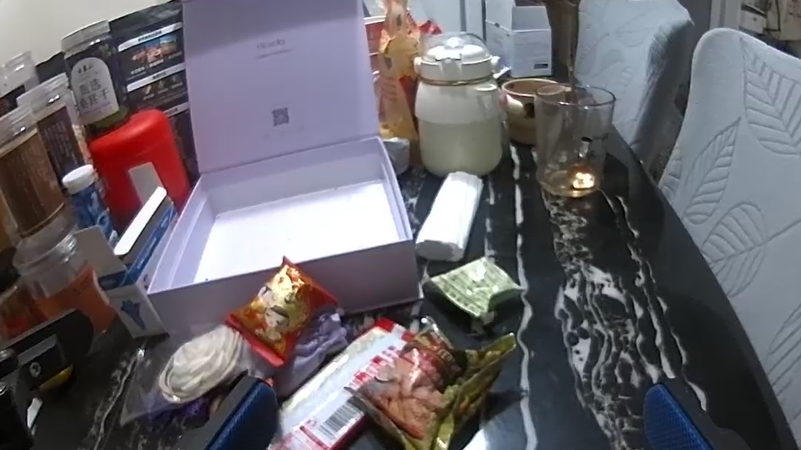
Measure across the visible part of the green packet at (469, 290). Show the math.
Physical span ≈ 4.5 cm
Edges: (458, 308), (491, 261)
Span in the image = √((491 - 458)² + (308 - 261)²) = 57 px
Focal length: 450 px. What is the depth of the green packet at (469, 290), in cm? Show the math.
Depth = focal length × physical span / span in the image = 450 × 4.5 / 57 = 35.5 cm
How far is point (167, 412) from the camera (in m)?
0.26
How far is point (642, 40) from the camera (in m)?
0.67
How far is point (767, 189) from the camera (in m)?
0.36
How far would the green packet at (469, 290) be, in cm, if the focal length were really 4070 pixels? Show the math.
Depth = focal length × physical span / span in the image = 4070 × 4.5 / 57 = 321.3 cm
